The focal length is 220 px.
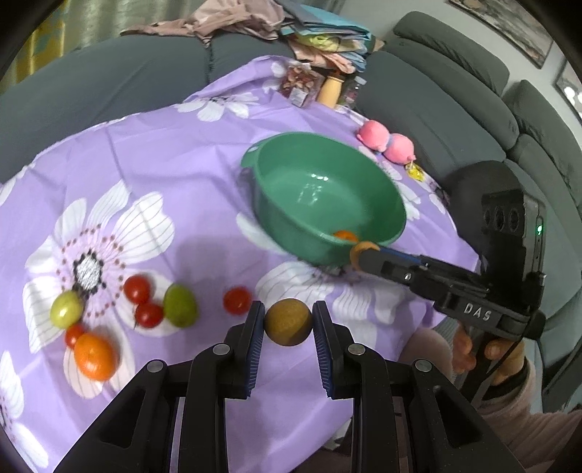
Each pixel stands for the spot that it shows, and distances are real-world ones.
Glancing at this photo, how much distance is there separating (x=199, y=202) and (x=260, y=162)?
8.8 cm

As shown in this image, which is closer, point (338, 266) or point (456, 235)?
point (338, 266)

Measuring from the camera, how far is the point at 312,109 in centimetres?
59.6

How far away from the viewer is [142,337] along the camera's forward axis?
0.173 m

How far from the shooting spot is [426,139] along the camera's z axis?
1.898 feet

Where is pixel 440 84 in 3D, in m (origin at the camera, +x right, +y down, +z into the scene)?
(0.580, -0.637, 0.539)

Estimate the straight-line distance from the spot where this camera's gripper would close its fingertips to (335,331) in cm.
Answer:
4.4

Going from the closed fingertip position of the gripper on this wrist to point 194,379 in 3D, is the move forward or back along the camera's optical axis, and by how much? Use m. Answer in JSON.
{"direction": "back", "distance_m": 0.071}

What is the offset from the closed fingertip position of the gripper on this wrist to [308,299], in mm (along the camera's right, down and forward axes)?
(18, 14, 83)

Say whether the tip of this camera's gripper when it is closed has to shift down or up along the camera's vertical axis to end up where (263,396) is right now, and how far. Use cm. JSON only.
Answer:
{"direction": "down", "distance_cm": 9.4}

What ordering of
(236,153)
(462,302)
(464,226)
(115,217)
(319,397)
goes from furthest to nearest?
(464,226)
(236,153)
(115,217)
(319,397)
(462,302)

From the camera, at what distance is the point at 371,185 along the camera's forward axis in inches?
12.84

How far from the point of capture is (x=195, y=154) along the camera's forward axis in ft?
1.015

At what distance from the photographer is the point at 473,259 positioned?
0.495 m

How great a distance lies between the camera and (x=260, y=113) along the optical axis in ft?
1.436

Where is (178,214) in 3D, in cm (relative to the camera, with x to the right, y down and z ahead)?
(-12.9, -4.0, 23.4)

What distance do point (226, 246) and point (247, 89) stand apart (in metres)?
0.540

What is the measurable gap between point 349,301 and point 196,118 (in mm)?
444

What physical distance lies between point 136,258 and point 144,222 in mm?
42

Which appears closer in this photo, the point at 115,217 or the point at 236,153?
the point at 115,217

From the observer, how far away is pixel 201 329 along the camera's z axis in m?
0.196

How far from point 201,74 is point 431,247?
2.281ft

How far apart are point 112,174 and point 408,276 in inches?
15.16

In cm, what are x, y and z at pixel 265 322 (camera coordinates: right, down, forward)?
(-1.3, 3.7, 11.1)

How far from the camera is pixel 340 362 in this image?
73 mm

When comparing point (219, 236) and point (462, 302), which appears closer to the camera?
point (462, 302)

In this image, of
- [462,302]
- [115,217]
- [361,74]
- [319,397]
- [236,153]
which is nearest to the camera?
[462,302]
